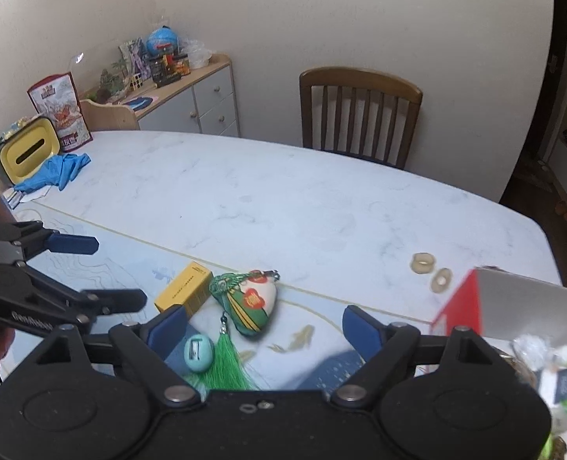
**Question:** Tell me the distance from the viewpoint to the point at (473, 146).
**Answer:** About 101.4 cm.

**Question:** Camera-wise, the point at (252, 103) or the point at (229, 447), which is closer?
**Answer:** The point at (229, 447).

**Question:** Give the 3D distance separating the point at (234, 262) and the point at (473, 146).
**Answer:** About 115.6 cm.

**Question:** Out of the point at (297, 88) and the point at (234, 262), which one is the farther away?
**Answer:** The point at (297, 88).

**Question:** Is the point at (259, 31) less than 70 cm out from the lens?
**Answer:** No.

